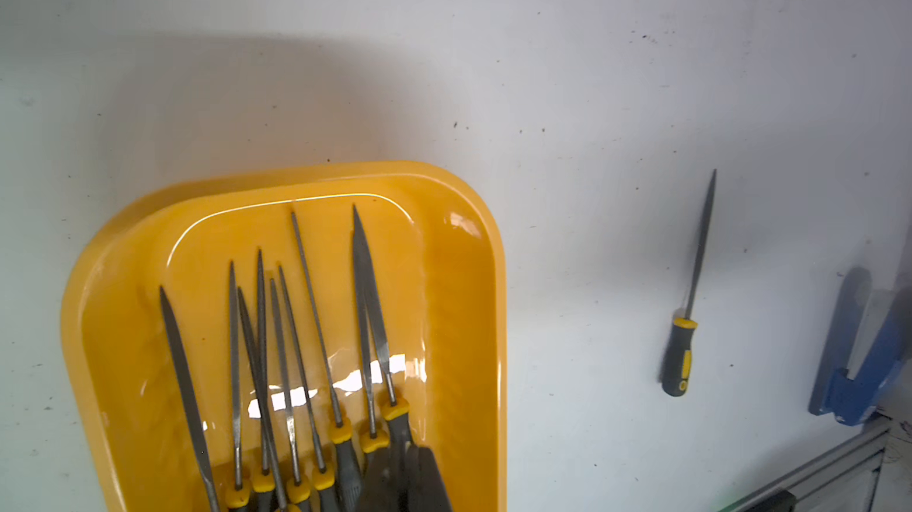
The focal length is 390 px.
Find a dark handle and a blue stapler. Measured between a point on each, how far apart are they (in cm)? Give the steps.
Dark handle: pixel (678, 351), depth ≈ 32.8 cm
Blue stapler: pixel (865, 356), depth ≈ 40.9 cm
Offset in the image plane ≈ 25.3 cm
Depth offset = 40.9 − 32.8 = 8.1 cm
Distance = √(offset in the image plane² + depth offset²) = √(25.3² + 8.1²) = 26.6 cm
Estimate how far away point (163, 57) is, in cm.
17.5
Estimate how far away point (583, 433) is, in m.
0.321
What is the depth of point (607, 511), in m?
0.355
